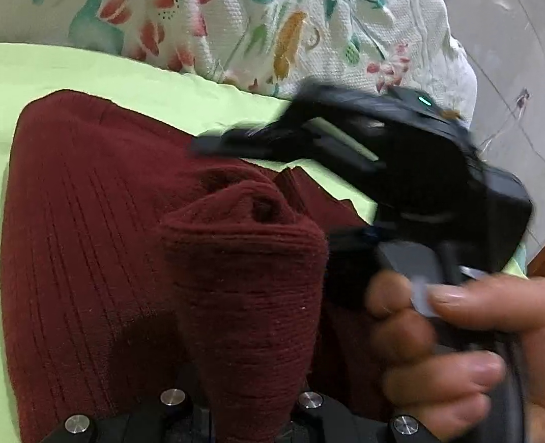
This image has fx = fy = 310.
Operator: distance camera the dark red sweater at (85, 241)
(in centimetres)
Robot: 12.9 centimetres.
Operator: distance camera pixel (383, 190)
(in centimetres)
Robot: 13.9 centimetres.
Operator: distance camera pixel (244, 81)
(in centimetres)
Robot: 45.1 centimetres.
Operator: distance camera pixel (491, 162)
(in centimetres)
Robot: 125.5 centimetres.
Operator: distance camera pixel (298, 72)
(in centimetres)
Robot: 48.0 centimetres.
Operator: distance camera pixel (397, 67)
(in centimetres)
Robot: 56.5 centimetres.
